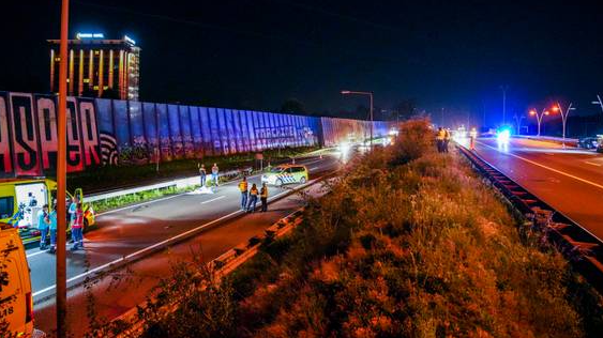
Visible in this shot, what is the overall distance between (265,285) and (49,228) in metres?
8.97

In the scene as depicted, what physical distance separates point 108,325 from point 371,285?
374 cm

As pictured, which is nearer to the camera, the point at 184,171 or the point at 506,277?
the point at 506,277

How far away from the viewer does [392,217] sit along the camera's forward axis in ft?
25.4

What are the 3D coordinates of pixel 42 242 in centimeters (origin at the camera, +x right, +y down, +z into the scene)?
(-871, 247, 1249)

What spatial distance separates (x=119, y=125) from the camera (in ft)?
104

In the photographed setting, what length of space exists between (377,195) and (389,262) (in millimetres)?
4431

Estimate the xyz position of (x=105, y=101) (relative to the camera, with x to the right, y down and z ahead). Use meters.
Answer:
(-16.10, -5.57, 30.89)

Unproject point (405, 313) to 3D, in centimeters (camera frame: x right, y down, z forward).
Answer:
(117, 165, 456)

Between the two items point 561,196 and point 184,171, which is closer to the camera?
point 561,196

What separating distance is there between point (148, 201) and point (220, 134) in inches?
905

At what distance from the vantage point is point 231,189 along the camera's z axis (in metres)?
27.8

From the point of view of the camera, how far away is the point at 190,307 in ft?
19.7

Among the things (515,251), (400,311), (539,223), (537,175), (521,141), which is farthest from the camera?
(521,141)

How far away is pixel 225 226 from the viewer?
16.5m

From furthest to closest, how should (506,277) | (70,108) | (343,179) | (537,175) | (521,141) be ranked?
(521,141)
(70,108)
(537,175)
(343,179)
(506,277)

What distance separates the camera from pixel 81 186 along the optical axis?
75.7 feet

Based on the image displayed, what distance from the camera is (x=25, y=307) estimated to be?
5920 millimetres

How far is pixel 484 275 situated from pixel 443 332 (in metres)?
1.52

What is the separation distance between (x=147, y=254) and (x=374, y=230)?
8.09m

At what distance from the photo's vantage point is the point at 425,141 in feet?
93.0

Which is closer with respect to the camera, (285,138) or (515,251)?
(515,251)

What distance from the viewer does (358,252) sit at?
6413 millimetres
